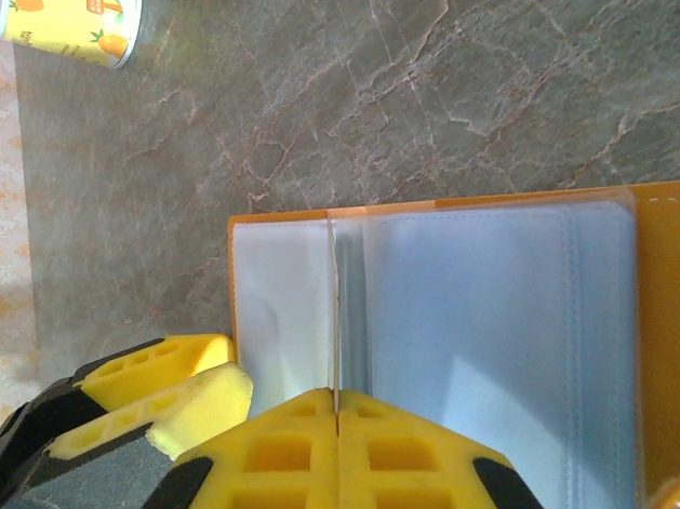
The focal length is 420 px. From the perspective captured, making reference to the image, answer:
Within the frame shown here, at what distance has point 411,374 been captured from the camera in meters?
0.116

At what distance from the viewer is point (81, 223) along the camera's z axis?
0.345 m

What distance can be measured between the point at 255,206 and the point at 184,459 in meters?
0.128

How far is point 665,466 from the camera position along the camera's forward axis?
0.079 metres

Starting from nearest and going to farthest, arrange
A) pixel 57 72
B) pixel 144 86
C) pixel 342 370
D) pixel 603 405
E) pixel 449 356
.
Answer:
pixel 603 405 → pixel 449 356 → pixel 342 370 → pixel 144 86 → pixel 57 72

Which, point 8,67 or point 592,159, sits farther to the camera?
point 8,67

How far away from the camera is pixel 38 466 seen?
0.128m

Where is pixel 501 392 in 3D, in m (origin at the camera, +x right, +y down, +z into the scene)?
(0.038, 0.032, 0.098)

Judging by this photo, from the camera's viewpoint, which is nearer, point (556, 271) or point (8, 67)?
point (556, 271)

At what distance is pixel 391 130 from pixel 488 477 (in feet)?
0.325

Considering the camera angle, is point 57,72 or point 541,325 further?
point 57,72

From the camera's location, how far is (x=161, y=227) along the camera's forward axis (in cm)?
24.3

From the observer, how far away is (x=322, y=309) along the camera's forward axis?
0.455 feet

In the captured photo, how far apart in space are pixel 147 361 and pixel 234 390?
0.162 feet

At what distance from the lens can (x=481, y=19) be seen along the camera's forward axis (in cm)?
10.8

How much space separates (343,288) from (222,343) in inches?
3.10

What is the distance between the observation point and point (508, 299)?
96 mm

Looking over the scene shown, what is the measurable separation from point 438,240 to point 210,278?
135mm

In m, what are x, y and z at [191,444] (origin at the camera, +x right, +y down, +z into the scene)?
(-0.048, 0.062, 0.136)

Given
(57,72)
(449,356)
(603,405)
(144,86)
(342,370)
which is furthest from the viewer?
(57,72)

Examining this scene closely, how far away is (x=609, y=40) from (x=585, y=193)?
0.107ft

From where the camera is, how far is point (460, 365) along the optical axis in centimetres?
10.5

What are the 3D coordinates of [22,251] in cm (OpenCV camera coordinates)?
(-41.8, -0.4, 55.2)
